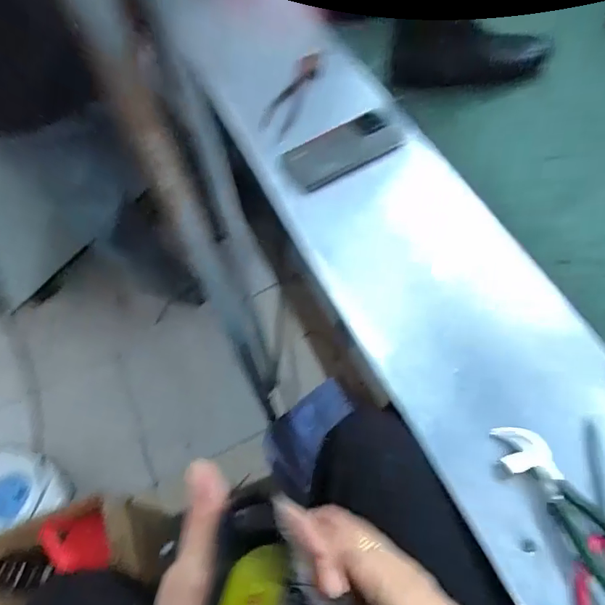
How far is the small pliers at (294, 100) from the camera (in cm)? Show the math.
Edges: (318, 52), (263, 130)
Actual span parallel to the image plane ≈ 14.7 cm
Apparent span = √((318 - 263)² + (130 - 52)²) = 95 px
Focal length ≈ 490 px
Distance from the camera = focal length · actual span / apparent span = 490 · 14.7 / 95 = 75.8 cm
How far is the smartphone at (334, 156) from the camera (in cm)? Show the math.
Edges: (290, 179), (396, 126)
Actual span parallel to the image plane ≈ 17.0 cm
Apparent span = √((396 - 290)² + (179 - 126)²) = 119 px
Distance from the camera = focal length · actual span / apparent span = 490 · 17.0 / 119 = 70.0 cm
